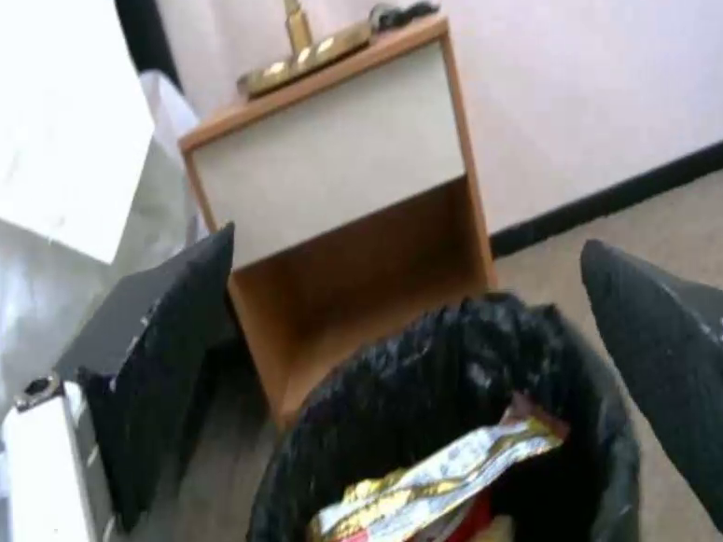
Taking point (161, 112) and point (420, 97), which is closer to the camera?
point (420, 97)

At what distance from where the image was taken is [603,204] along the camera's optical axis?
1001 mm

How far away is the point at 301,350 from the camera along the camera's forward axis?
0.90 m

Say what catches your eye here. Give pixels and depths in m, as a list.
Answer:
- bin (446,375): 0.447 m
- wrapper (433,487): 0.354 m

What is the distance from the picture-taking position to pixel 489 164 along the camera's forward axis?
0.98 metres

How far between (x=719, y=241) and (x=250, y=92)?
0.84 metres

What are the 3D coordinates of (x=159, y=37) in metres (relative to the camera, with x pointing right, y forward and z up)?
(-0.398, 0.887, 0.344)

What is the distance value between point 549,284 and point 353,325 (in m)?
0.40

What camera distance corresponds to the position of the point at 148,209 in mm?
507

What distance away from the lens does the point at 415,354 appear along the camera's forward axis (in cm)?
43.8

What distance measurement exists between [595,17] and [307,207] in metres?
0.68

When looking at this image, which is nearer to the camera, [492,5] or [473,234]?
[473,234]

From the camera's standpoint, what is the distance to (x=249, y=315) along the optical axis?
0.72 m

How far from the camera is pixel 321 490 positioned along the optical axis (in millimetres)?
385

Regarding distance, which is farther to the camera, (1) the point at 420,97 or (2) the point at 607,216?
(2) the point at 607,216

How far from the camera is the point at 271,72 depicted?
65.4 centimetres

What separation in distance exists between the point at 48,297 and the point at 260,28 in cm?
66.4

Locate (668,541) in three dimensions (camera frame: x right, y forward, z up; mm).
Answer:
(337, 495, -223)
